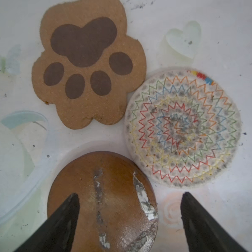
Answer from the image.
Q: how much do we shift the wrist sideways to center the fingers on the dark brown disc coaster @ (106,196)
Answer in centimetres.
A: Seen from the wrist camera, the dark brown disc coaster @ (106,196) is offset from the fingertips by 2.2cm to the left.
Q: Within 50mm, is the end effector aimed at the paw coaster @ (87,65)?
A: Nope.
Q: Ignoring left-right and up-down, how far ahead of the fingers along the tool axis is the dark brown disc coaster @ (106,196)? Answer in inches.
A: Measured along the approach axis, the fingertips are short of the dark brown disc coaster @ (106,196) by 1.2in.
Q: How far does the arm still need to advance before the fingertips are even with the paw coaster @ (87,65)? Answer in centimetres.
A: The along-axis distance from the fingertips to the paw coaster @ (87,65) works out to 9.0cm.
